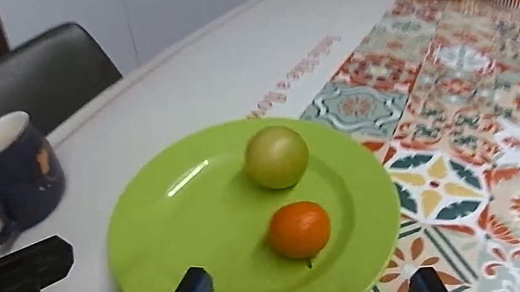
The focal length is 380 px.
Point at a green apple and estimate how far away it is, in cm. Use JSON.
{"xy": [275, 157], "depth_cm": 28.8}
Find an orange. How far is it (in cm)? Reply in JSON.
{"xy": [299, 226], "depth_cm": 24.0}
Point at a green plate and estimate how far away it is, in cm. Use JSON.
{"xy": [190, 207], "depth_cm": 29.7}
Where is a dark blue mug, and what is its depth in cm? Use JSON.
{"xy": [10, 149], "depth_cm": 24.8}
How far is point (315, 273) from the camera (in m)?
0.243
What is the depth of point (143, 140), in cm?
38.2
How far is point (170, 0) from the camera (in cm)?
112.3
